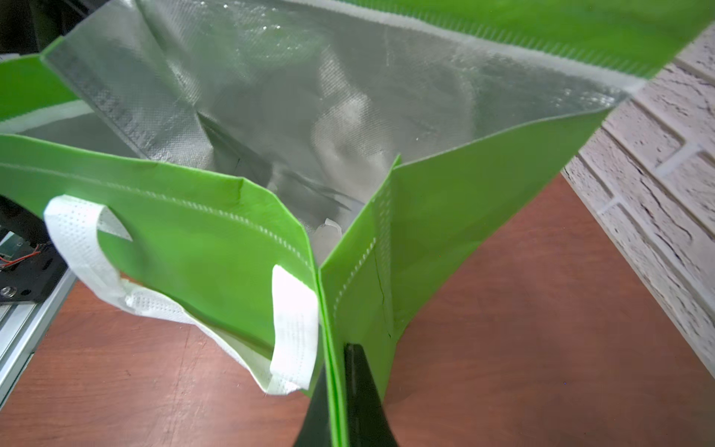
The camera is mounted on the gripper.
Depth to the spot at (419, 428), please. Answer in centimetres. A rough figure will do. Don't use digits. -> Twenty-three centimetres.
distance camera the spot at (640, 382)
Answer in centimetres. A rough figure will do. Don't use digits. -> Twenty-four centimetres.
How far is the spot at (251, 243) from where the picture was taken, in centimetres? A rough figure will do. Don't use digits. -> Twelve centimetres.
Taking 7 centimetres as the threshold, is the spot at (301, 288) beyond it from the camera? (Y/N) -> Y.
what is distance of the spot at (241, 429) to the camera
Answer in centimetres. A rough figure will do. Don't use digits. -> Twenty-three centimetres.
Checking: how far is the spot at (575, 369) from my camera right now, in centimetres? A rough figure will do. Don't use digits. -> Twenty-five centimetres.
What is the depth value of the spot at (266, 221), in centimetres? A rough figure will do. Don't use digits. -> Ten centimetres.
